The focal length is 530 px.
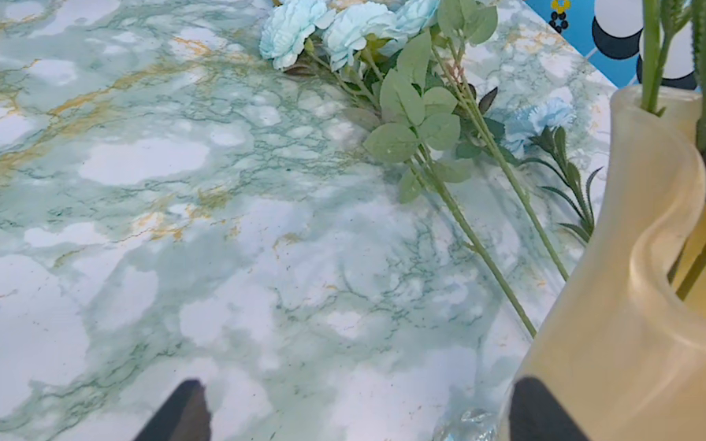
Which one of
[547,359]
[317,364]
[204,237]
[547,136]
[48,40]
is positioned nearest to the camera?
[547,359]

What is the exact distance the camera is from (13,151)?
1.135 ft

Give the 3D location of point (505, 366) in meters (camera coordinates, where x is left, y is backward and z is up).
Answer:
(-0.100, -0.373, -0.085)

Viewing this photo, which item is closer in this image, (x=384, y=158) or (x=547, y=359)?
(x=547, y=359)

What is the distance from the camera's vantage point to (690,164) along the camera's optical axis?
0.140 metres

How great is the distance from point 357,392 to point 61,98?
0.284 m

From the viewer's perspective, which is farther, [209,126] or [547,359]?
[209,126]

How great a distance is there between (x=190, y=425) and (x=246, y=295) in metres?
0.257

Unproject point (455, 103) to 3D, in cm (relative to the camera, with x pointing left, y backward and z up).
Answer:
(-9.5, -47.7, 10.3)

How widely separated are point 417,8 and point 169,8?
0.791 ft

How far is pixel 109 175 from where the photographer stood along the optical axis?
359 mm

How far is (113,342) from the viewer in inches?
11.98

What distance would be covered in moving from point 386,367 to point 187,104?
23.9 centimetres

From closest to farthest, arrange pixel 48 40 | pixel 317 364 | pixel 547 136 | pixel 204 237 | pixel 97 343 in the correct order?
pixel 97 343, pixel 317 364, pixel 204 237, pixel 48 40, pixel 547 136

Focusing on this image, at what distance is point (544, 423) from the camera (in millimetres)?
94

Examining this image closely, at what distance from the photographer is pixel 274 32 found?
1.455ft

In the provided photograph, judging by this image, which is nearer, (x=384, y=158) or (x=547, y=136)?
(x=384, y=158)

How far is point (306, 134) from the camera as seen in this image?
0.439m

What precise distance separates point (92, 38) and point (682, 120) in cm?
43.0

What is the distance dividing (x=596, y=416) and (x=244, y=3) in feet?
1.585

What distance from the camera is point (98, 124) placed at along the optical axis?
0.379 m

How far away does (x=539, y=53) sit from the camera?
0.638m

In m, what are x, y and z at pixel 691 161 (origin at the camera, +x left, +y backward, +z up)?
(-0.090, -0.140, 0.016)
